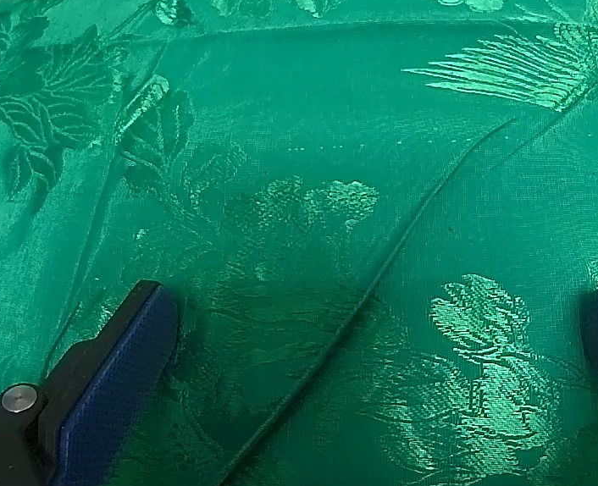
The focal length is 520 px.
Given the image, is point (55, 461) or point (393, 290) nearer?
point (55, 461)

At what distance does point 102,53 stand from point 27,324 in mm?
97

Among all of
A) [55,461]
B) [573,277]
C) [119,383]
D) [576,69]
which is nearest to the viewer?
[55,461]

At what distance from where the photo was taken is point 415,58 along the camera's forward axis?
14.7cm

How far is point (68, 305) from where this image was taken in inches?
4.97

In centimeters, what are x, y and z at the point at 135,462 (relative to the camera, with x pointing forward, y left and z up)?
(10.8, 3.7, -5.0)

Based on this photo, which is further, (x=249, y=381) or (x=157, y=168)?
(x=157, y=168)

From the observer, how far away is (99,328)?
0.123m

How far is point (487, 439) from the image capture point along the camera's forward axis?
0.330ft

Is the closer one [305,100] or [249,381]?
[249,381]

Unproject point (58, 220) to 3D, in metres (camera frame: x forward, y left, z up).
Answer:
(0.138, 0.068, 0.004)

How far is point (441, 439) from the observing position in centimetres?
10.2

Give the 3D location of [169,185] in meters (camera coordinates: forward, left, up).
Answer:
(0.138, 0.035, 0.015)

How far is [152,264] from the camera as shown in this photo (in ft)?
0.422

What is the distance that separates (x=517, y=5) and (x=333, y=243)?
0.107 m

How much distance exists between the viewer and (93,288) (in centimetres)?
12.7

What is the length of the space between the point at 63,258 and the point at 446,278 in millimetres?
98

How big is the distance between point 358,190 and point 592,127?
0.226 ft

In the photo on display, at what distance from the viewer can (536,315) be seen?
10.9cm

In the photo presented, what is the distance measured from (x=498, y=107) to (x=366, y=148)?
0.131 feet

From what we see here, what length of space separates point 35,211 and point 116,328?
66 mm

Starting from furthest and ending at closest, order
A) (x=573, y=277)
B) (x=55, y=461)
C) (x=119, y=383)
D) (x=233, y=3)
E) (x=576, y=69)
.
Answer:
(x=233, y=3) > (x=576, y=69) > (x=573, y=277) > (x=119, y=383) > (x=55, y=461)

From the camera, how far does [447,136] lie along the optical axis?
5.24 inches
